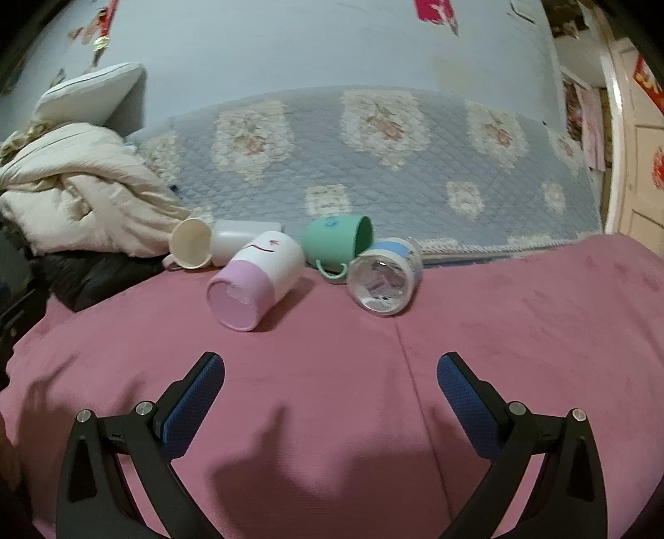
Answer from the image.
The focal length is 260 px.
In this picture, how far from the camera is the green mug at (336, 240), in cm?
35.4 cm

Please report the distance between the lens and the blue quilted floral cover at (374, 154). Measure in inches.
18.7 in

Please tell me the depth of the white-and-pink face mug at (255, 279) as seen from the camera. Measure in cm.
23.5 cm

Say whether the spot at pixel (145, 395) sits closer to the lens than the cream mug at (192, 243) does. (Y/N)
Y

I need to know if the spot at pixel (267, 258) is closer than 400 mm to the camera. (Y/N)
Y

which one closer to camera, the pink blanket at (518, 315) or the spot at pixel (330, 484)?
the spot at pixel (330, 484)

